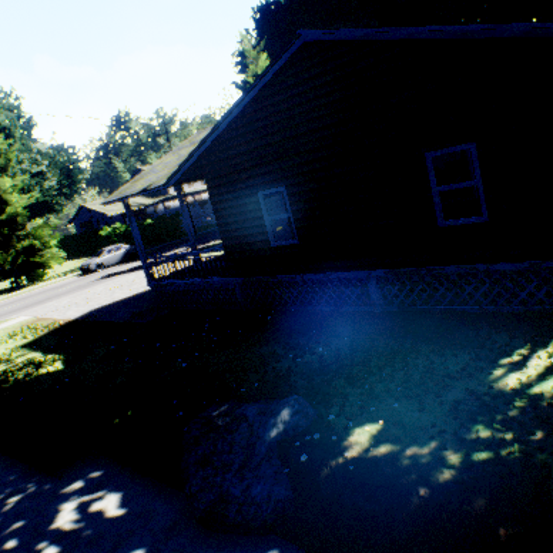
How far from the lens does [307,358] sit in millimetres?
9760

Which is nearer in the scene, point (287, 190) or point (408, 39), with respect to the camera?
point (408, 39)

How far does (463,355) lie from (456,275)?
2387 millimetres

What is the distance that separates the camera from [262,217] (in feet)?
42.5

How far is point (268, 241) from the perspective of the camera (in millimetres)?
13132

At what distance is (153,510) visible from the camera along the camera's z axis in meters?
7.85

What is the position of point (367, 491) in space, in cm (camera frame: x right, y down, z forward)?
(114, 265, 575)

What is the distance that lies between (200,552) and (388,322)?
19.8ft

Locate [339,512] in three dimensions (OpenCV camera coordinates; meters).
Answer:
(0.82, 3.00, 5.95)

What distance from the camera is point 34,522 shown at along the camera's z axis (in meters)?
8.44

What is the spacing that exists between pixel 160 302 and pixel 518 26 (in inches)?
584

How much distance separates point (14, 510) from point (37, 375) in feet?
16.9

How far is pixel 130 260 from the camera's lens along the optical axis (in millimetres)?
39542

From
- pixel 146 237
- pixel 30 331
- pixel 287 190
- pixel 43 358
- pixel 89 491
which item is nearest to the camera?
pixel 89 491

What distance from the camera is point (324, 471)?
623cm

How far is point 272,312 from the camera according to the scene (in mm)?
13695

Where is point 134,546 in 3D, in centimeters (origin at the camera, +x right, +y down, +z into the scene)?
(-213, 406, 715)

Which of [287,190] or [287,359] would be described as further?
[287,190]

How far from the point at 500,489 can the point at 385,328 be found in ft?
17.7

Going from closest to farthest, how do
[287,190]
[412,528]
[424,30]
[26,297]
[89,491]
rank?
[412,528] → [424,30] → [89,491] → [287,190] → [26,297]

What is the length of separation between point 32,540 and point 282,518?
15.0 ft

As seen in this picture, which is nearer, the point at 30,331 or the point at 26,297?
the point at 30,331

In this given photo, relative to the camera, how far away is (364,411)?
7199mm
